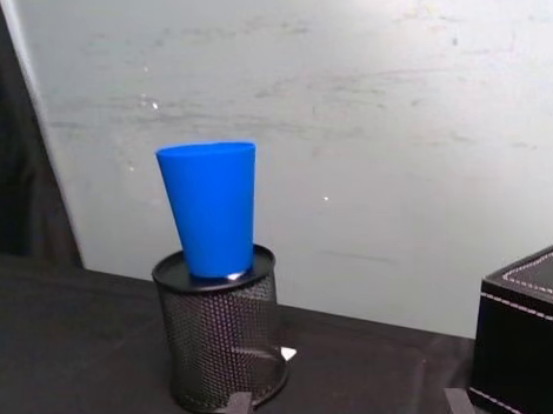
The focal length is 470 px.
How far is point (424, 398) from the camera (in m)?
0.328
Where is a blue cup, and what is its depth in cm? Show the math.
Position in the image: (208, 179)
Endpoints: (172, 209), (252, 209)
Apparent size = 252 - 172 = 80 px
Actual size ≈ 5.0 cm
Distance from the camera = focal length * actual size / apparent size = 470 * 5.0 / 80 = 29.4 cm
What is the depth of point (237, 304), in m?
0.294
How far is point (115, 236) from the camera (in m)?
0.973
